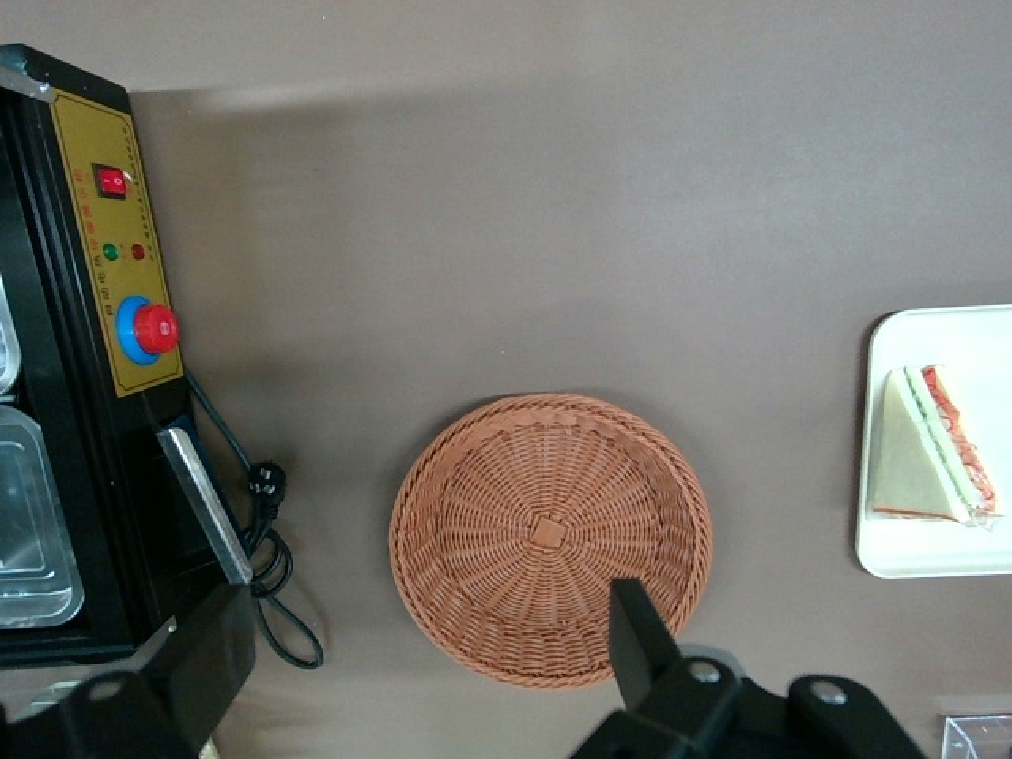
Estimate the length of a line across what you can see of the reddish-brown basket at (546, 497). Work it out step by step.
Real size ≈ 29.0 cm
Opposite edges: (420, 624), (679, 451)
Size in pixels = sqrt((679 - 420)^2 + (624 - 451)^2) = 311 px
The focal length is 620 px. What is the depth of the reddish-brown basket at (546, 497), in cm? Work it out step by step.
Distance from the camera = focal length * real size / size in pixels = 620 * 29.0 / 311 = 57.8 cm
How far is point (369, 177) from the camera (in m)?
0.546
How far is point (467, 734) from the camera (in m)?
0.665
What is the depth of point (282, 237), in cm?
55.9
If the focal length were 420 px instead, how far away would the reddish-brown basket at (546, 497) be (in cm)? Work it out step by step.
Distance from the camera = focal length * real size / size in pixels = 420 * 29.0 / 311 = 39.2 cm
